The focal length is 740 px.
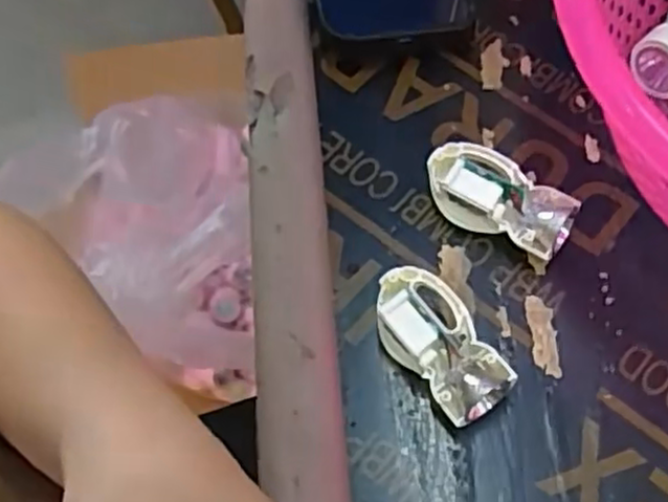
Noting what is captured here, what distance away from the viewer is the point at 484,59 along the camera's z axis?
14.81 inches

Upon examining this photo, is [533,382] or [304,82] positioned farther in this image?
[304,82]

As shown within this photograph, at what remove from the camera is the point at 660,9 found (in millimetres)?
361

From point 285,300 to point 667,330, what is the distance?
16.1 centimetres

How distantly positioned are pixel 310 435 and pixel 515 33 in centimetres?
22.9

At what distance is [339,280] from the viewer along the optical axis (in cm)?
32.4

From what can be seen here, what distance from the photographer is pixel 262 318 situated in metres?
0.31

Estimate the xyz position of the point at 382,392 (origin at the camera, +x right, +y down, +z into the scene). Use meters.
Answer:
(0.020, 0.058, 0.296)

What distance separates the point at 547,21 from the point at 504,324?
165 mm

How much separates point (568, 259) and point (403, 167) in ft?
0.28

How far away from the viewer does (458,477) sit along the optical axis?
0.28 meters

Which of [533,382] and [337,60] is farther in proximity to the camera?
[337,60]

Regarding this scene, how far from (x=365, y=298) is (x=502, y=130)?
0.353 ft

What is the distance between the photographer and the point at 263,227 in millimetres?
321

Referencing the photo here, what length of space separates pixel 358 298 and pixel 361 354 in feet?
0.09

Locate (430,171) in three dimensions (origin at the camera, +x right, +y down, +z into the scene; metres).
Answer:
(0.043, -0.034, 0.327)

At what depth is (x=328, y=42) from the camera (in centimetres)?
38.1

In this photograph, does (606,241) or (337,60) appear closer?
(606,241)

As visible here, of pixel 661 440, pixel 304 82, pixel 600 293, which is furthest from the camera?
pixel 304 82

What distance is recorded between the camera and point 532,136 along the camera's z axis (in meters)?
0.35

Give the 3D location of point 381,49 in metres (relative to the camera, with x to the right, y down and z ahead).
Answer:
(0.026, -0.097, 0.380)

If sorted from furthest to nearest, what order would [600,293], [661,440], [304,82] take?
1. [304,82]
2. [600,293]
3. [661,440]

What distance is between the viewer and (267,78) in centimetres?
36.7
